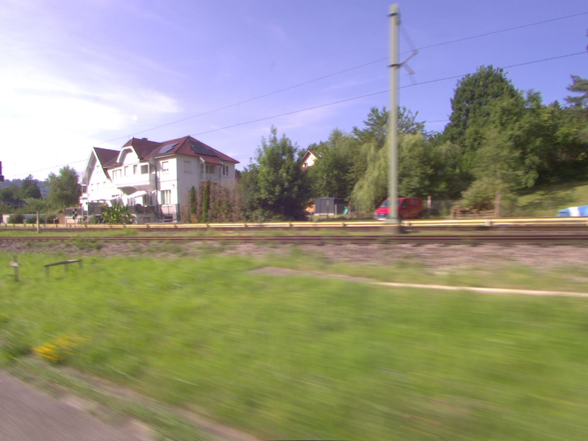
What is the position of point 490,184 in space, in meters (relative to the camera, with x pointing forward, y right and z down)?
(22.97, 12.72, -2.23)

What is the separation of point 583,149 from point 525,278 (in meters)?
39.2

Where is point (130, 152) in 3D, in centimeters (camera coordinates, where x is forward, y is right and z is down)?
(5093, -2261, -901)

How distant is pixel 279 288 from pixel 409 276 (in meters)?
2.54

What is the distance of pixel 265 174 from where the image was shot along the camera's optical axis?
28.8m

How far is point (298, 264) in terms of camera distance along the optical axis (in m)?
8.02

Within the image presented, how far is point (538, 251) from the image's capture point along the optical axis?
6992 millimetres

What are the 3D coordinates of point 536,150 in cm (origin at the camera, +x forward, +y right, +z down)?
(3426, 2345, -645)

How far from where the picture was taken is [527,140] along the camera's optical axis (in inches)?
1314

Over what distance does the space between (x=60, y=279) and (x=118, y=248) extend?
423cm

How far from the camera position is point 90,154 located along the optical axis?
2355 inches

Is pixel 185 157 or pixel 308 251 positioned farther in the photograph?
pixel 185 157

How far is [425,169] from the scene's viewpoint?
3098 centimetres

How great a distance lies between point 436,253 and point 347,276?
89.4 inches

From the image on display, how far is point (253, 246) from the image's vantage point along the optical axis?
415 inches

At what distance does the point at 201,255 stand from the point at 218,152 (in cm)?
4500

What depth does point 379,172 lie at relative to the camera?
33459mm

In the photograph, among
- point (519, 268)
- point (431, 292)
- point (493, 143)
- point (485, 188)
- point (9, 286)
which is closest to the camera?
point (431, 292)

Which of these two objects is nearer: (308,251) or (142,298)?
(142,298)

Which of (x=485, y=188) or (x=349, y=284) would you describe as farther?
(x=485, y=188)

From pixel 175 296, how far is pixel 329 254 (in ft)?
13.3

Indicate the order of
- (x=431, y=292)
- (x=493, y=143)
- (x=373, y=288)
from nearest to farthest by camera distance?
(x=431, y=292) → (x=373, y=288) → (x=493, y=143)

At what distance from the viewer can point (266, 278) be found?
6534 millimetres
